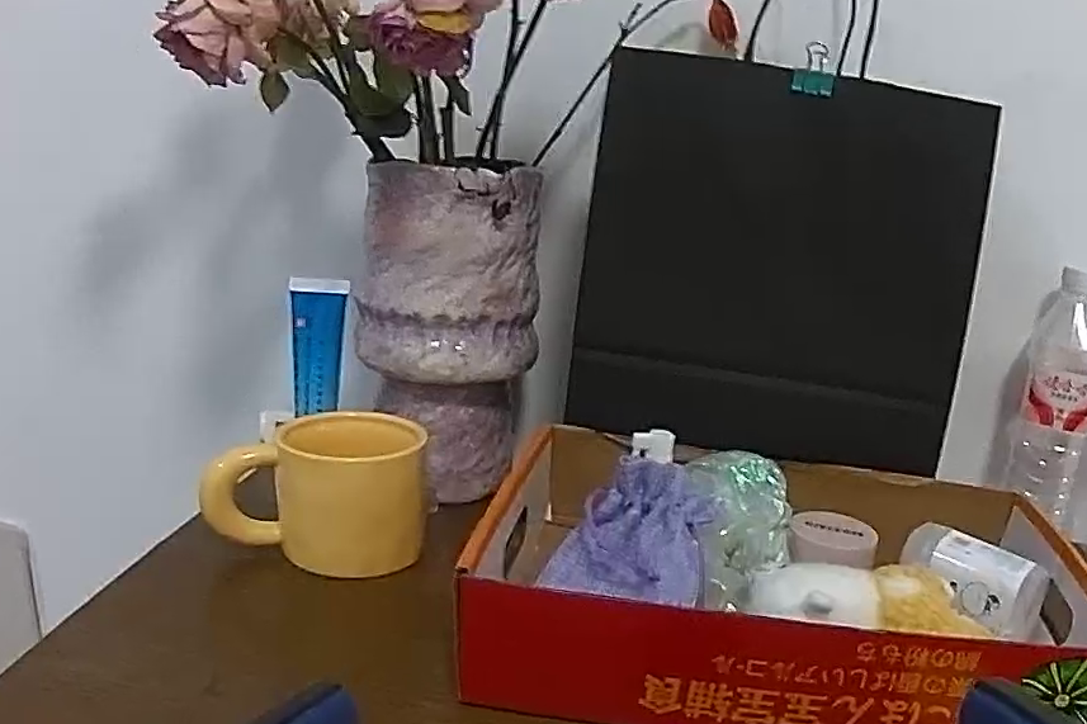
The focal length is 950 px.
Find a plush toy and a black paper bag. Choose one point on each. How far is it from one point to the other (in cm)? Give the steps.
Plush toy: at (858, 595), depth ≈ 47.0 cm
Black paper bag: at (781, 265), depth ≈ 58.7 cm
Gap in the image plane ≈ 19.2 cm
Depth gap = 58.7 - 47.0 = 11.7 cm
Total distance = sqrt(gap in the image plane^2 + depth gap^2) = sqrt(19.2^2 + 11.7^2) = 22.5 cm
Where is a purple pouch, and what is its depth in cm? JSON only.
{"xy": [638, 538], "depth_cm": 49.0}
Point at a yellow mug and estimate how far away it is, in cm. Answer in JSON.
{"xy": [346, 509], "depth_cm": 52.7}
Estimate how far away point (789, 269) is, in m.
0.587
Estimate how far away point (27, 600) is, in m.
0.851
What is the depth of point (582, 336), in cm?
61.0
